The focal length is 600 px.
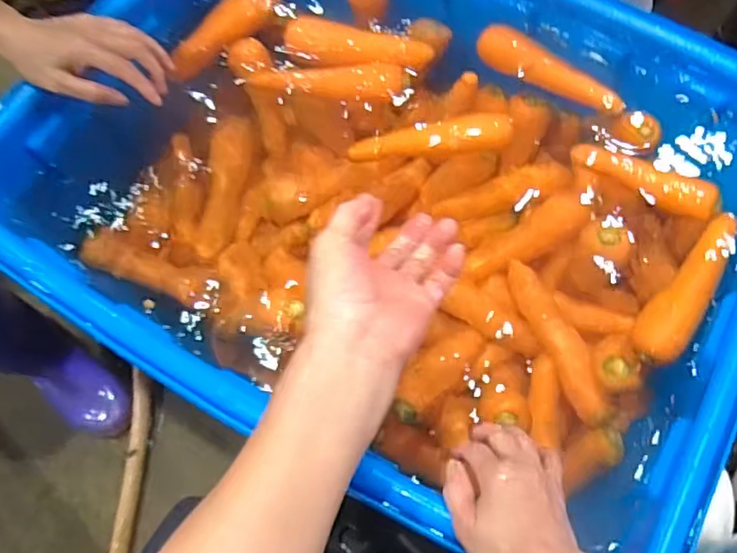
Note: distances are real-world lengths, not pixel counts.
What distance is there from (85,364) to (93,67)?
379 mm

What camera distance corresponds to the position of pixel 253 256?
2.247 ft

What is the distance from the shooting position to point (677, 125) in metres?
0.603

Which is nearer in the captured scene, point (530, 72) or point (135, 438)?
point (530, 72)

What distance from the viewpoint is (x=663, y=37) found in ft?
1.862

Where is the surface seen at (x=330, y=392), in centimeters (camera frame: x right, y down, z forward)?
(-1.7, 5.7, 30.9)

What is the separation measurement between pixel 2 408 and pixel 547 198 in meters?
0.719

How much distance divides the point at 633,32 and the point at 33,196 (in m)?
0.618

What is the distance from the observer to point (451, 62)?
0.740 m

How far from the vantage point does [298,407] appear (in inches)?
12.15

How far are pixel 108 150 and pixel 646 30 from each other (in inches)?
22.72

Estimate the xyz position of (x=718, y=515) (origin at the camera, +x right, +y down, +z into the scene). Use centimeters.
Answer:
(42.3, 28.7, 69.5)

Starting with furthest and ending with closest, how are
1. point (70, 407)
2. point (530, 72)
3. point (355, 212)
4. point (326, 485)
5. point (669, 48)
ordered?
point (70, 407), point (530, 72), point (669, 48), point (355, 212), point (326, 485)

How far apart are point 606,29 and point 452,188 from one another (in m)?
0.233

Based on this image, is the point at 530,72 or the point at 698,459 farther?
the point at 530,72

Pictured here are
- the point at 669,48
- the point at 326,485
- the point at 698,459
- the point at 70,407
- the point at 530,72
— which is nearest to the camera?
the point at 326,485

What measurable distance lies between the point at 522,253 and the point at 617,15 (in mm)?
272

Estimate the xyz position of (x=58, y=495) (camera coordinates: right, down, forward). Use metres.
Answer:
(-0.366, 0.260, 0.791)

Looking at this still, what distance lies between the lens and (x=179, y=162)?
0.691 meters

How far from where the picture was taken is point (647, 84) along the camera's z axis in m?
0.598

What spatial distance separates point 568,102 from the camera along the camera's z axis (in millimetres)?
648

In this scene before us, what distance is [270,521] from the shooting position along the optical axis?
294 millimetres

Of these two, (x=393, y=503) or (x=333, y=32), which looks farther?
(x=333, y=32)
